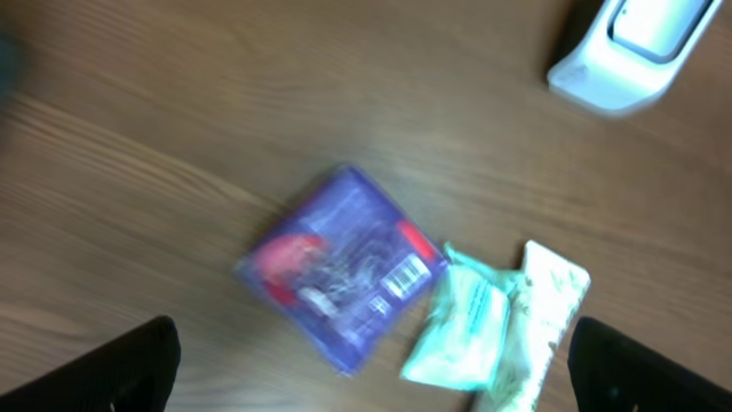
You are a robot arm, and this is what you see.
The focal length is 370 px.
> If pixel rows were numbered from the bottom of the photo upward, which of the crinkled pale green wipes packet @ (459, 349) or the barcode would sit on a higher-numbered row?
the barcode
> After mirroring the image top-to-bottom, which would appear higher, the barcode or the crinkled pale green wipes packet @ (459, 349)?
the crinkled pale green wipes packet
